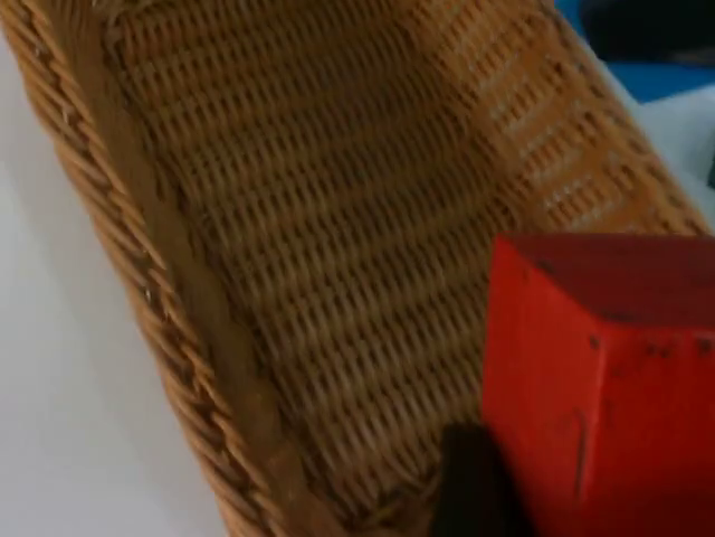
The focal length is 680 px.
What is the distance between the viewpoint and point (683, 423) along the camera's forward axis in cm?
7.5

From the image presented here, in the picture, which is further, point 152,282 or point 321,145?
point 321,145

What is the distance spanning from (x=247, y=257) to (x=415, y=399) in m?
0.086

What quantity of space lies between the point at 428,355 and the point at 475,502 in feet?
0.597

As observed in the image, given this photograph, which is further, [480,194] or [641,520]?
[480,194]

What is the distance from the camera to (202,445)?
19.2 centimetres

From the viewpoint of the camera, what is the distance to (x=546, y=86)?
0.278m

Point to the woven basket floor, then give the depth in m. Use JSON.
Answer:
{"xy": [323, 256], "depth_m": 0.278}

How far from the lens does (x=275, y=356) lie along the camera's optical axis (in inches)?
10.20

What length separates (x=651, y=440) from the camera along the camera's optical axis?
0.075 metres

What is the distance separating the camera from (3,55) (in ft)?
0.956

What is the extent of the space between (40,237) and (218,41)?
112 millimetres

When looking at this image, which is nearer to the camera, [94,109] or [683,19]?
[683,19]

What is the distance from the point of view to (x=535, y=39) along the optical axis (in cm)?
27.7

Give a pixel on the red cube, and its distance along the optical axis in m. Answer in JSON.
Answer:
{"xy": [603, 380], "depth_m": 0.074}

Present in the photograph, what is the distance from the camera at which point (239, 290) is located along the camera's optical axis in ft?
0.867

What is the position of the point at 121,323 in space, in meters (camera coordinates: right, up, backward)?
(-0.092, -0.016, -0.263)

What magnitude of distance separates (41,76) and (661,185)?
0.715 ft

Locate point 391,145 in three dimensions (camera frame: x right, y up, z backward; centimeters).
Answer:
(1.3, 5.9, -30.1)
